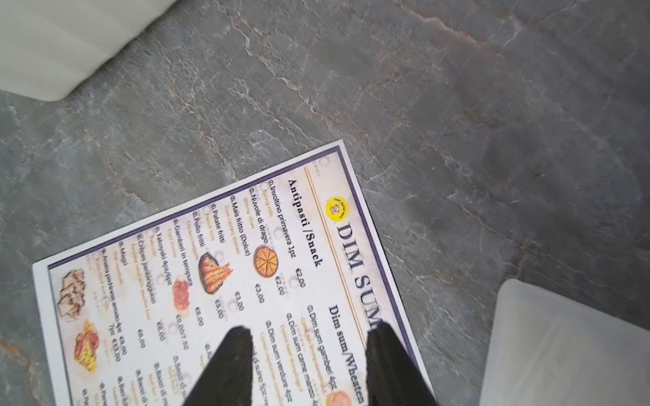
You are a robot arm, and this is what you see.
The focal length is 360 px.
**Question:** For the log: distance between the spot at column 278, row 148 and the spot at column 221, row 130 (mm)? Digits only.
**Answer:** 37

**Question:** Determine whether the spot at column 395, row 137 is positioned at a distance of less than 300 mm from the camera. Write 1 for yes and 0 for no.
**Answer:** 1

**Question:** Tell me if the spot at column 30, row 370 is nearer to the camera than 90 mm. Write 1 for yes and 0 for no.
**Answer:** 0

**Question:** camera to the spot at column 278, row 148 distance pls
In mm, please. Digits only.
**Answer:** 210

**Question:** depth from camera for the spot at column 332, row 252
In mm, please. Digits only.
**Answer:** 206

**Question:** what depth is the spot at column 366, row 16 at
In mm, please. Digits only.
**Answer:** 205

**Question:** Are the camera and the spot at column 221, row 130 separated by more than 300 mm? Write 1 for yes and 0 for no.
**Answer:** 0

